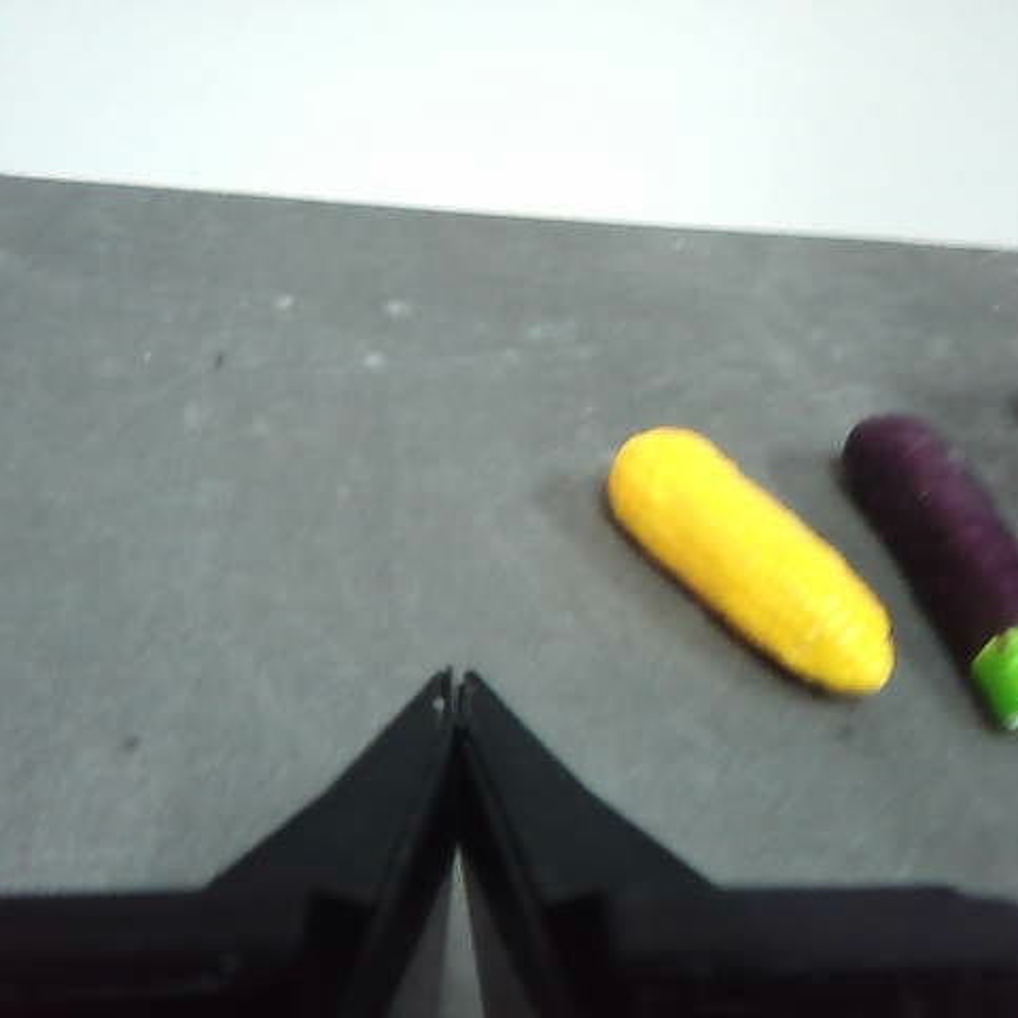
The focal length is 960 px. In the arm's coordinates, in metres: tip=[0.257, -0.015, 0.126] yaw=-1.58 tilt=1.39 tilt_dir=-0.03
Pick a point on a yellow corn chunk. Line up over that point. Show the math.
Yellow corn chunk: at (705, 520)
Spot straight below the gripper: below the picture
Gap right in the picture ≈ 0.099 m
Gap up in the picture ≈ 0.193 m
Picture right, in the arm's axes = (cos(yaw), sin(yaw)) = (cos(-1.58), sin(-1.58)) = (-0.009, -1.000)
Picture up, in the arm's axes = (-sin(yaw), cos(yaw)) = (1.000, -0.009)
Move = gap right * picture right + gap up * picture up = 0.099 * (-0.009, -1.000) + 0.193 * (1.000, -0.009) = (0.192, -0.101) m
New position = tip + move = (0.257, -0.015) + (0.192, -0.101) = (0.449, -0.116) m
Length of the move = sqrt(0.192^2 + (-0.101)^2) = 0.217 m
Lined up before moving (within 0.02 m)? 0.217 >= 0.02, so no
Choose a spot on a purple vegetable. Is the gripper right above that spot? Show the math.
Purple vegetable: at (913, 482)
Spot straight below the gripper: below the picture
Gap right in the picture ≈ 0.194 m
Gap up in the picture ≈ 0.238 m
Picture right, in the arm's axes = (cos(yaw), sin(yaw)) = (cos(-1.58), sin(-1.58)) = (-0.009, -1.000)
Picture up, in the arm's axes = (-sin(yaw), cos(yaw)) = (1.000, -0.009)
Move = gap right * picture right + gap up * picture up = 0.194 * (-0.009, -1.000) + 0.238 * (1.000, -0.009) = (0.236, -0.196) m
New position = tip + move = (0.257, -0.015) + (0.236, -0.196) = (0.493, -0.211) m
Length of the move = sqrt(0.236^2 + (-0.196)^2) = 0.307 m
Lined up (within 0.02 m)? 0.307 >= 0.02, so no
